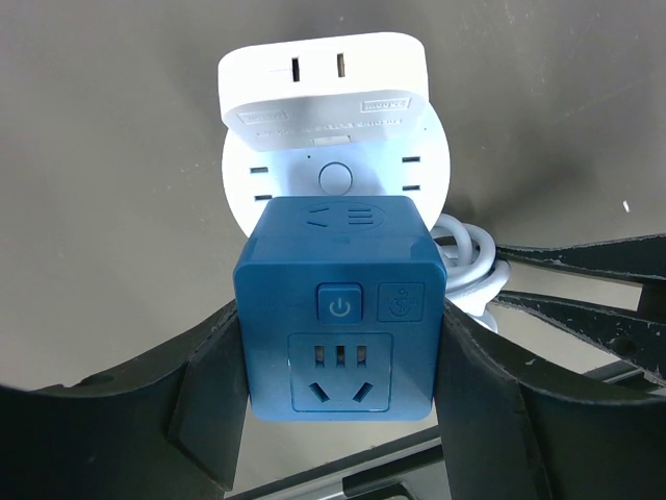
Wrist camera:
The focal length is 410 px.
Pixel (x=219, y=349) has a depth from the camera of 4 inches.
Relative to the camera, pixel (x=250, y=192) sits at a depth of 7 inches.
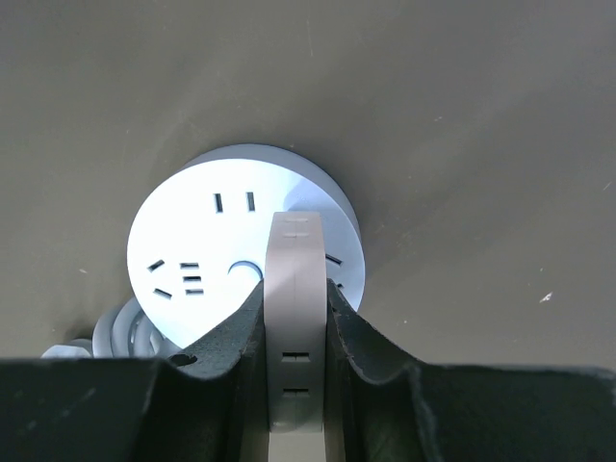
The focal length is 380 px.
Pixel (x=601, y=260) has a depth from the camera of 7 inches.
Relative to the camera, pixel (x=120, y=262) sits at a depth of 8 inches.
